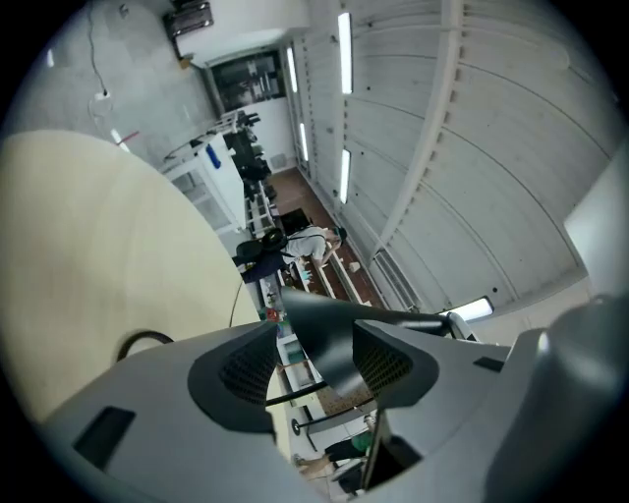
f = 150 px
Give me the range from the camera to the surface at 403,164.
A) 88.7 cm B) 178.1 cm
B)
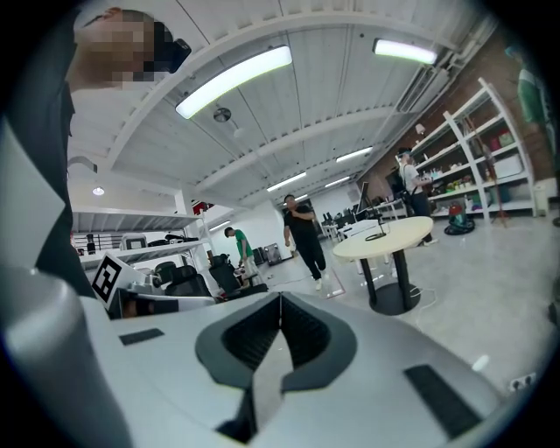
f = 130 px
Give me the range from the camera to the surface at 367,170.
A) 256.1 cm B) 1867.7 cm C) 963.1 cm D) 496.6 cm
D)
